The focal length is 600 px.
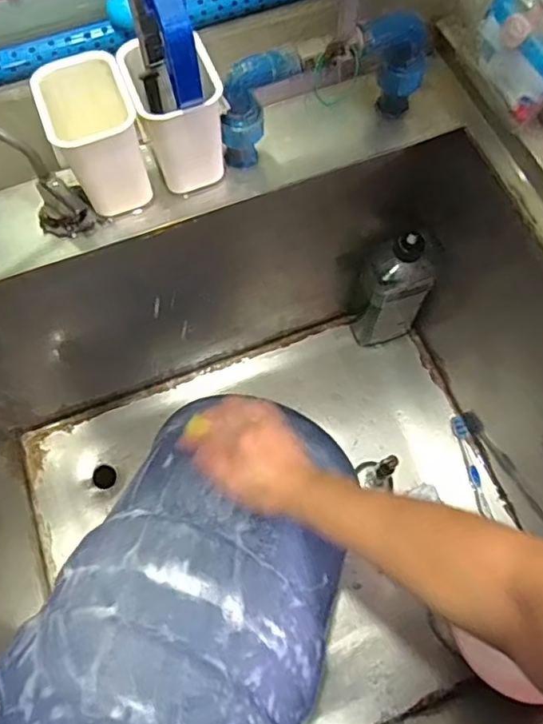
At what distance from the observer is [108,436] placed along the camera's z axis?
86.7 cm

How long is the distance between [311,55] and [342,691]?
705mm

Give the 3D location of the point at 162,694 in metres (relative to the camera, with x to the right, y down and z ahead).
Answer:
(-0.075, 0.226, 0.424)

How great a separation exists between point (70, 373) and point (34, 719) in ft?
1.851

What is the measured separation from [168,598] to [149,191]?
0.353 meters

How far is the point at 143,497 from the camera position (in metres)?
0.584

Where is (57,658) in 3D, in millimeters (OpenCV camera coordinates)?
(-153, 210, 439)

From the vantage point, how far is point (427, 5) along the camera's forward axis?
0.590m

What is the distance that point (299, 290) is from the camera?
895 mm

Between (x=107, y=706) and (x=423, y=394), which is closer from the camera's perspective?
(x=107, y=706)

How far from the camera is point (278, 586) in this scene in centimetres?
51.9

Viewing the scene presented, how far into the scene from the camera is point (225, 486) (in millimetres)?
550

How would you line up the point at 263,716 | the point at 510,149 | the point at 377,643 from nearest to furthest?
the point at 263,716
the point at 510,149
the point at 377,643

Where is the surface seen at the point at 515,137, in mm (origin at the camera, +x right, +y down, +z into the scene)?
(228, -211, 547)

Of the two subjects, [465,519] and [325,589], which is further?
[325,589]

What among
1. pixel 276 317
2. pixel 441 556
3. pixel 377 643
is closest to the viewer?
pixel 441 556

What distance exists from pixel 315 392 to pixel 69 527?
38.7 centimetres

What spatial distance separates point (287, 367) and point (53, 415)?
34.5 centimetres

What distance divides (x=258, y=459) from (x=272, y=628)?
0.135 m

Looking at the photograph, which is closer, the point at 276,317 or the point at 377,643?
the point at 377,643

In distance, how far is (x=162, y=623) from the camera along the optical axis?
0.462 metres

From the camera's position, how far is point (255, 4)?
0.535 m

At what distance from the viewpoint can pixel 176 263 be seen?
0.895m
